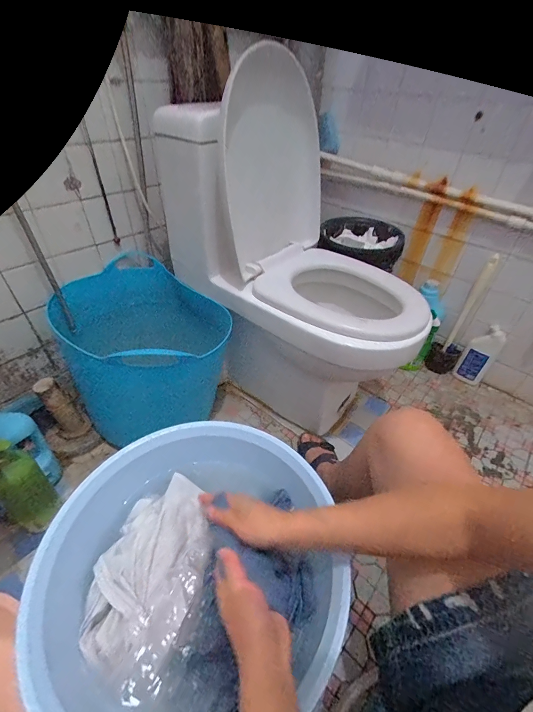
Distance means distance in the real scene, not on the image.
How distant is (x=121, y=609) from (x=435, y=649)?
0.391 meters

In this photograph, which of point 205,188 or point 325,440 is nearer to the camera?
point 205,188

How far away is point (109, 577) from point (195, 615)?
13.3 centimetres

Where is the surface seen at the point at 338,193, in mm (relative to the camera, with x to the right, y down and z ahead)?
(260, -588, 1144)

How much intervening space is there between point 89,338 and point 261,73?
2.558 feet

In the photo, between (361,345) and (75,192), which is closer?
(361,345)

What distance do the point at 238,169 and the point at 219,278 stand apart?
41.0 centimetres

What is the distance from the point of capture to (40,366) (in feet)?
2.893

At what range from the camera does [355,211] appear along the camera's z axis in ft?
3.829

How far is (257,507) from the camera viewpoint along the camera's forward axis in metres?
0.406

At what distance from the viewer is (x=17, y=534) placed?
69.3 cm

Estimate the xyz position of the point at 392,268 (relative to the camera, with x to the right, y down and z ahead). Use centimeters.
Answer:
(40.5, -28.2, 101.1)

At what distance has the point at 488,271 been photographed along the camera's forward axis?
920 millimetres

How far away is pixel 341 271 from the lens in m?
0.856

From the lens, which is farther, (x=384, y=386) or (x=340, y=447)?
(x=384, y=386)

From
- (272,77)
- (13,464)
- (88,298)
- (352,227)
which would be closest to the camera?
(13,464)

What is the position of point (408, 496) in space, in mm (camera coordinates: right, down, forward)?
(160, 158, 355)

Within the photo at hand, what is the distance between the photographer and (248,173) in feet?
3.058

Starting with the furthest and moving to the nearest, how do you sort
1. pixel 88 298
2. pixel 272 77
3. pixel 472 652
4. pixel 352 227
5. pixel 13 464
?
pixel 352 227 > pixel 88 298 > pixel 272 77 > pixel 13 464 > pixel 472 652

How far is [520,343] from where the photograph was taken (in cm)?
102.0

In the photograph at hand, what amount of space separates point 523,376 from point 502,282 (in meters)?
0.334

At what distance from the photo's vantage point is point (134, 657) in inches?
15.43

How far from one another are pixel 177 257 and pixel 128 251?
189 mm
